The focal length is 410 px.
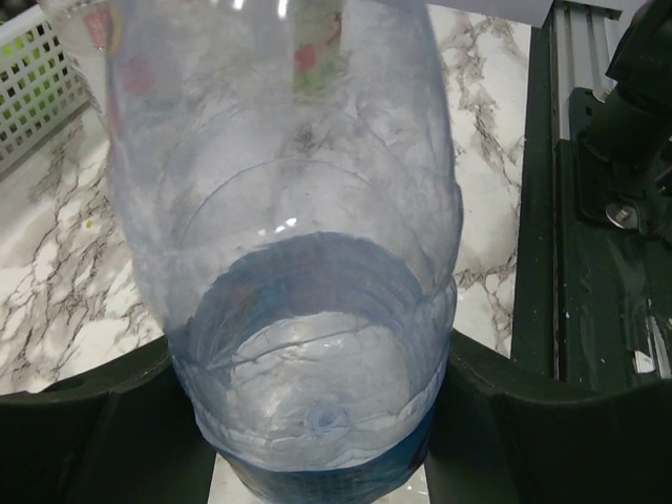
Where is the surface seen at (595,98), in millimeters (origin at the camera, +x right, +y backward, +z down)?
(282, -446, -174)

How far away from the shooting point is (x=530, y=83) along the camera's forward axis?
0.471 meters

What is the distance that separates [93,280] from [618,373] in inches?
14.44

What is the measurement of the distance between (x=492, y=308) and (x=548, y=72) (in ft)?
1.158

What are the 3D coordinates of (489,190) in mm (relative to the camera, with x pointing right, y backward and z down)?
(134, -363, -59)

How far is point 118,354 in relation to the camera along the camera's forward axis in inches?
10.16

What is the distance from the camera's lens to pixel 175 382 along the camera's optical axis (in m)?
0.092

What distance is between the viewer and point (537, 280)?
319 millimetres

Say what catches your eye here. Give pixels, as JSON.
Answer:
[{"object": "clear bottle", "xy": [284, 210]}]

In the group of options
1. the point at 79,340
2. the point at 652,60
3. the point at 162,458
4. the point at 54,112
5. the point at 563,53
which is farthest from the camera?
the point at 563,53

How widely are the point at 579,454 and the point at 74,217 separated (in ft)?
1.181

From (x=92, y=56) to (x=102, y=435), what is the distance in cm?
27.7

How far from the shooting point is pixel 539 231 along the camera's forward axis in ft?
1.143

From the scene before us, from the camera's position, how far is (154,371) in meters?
0.085

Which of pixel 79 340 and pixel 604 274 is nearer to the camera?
pixel 79 340

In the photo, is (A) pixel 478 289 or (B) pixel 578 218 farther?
(B) pixel 578 218

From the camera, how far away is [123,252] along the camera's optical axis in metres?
0.301

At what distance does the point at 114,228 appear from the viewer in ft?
1.028
